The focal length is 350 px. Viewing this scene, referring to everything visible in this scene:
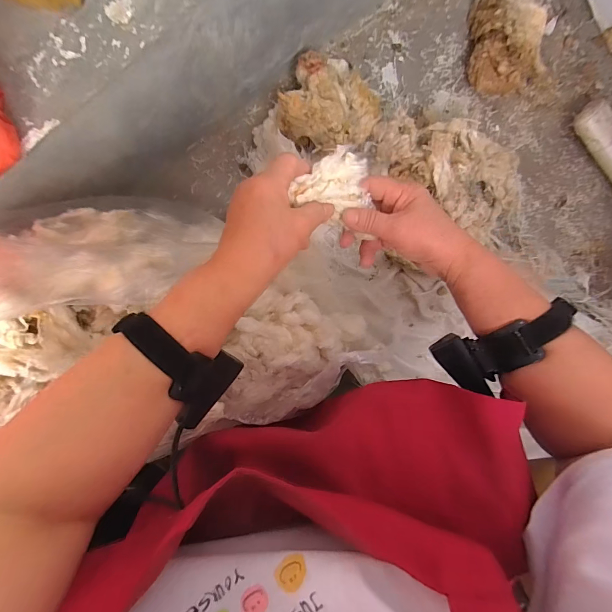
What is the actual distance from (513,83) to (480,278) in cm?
38.4

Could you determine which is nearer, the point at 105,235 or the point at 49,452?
the point at 49,452

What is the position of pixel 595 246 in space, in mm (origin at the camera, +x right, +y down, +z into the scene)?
(467, -94, 546)

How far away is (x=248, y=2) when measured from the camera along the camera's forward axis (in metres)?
0.391

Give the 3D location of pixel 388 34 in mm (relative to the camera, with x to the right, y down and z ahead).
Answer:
(125, -403, 540)

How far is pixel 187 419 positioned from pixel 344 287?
1.126ft

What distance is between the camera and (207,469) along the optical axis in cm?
40.8

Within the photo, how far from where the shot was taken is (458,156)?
1.555 feet

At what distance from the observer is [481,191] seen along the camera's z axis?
0.543 metres

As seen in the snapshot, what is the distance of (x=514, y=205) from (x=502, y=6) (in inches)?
10.28

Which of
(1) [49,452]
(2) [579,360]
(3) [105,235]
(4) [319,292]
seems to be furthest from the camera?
(4) [319,292]

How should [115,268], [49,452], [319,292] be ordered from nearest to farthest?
1. [49,452]
2. [115,268]
3. [319,292]

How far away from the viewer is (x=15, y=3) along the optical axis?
35.9 cm

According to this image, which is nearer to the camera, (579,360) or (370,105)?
(579,360)

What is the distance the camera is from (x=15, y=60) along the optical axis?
1.197 ft

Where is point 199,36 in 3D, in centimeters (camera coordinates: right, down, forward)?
(-11.0, -28.0, 38.9)

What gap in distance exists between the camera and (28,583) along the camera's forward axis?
0.174 m

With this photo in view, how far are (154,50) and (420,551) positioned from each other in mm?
471

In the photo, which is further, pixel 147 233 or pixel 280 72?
pixel 280 72

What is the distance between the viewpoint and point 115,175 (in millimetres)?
494

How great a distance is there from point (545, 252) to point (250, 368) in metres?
0.456

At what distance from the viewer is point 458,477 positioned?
20.7 cm

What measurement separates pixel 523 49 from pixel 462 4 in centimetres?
13.0
